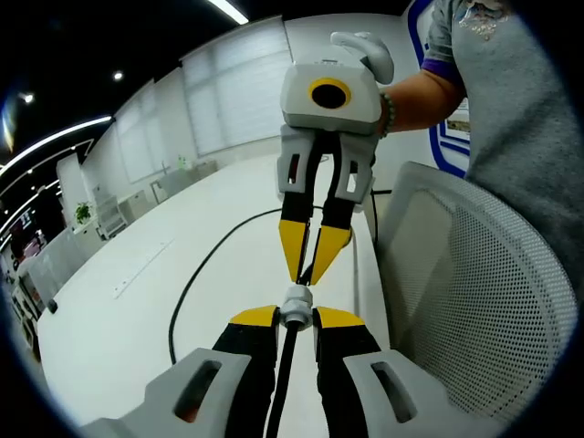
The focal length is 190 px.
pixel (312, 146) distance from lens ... 0.15 m.
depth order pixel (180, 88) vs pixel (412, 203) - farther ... Pixel (180, 88).
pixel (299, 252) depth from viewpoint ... 0.15 m.
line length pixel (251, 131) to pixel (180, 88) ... 1.50 m.
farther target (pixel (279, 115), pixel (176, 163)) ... Pixel (176, 163).
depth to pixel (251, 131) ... 2.21 m.
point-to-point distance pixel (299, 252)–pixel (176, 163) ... 3.31 m.
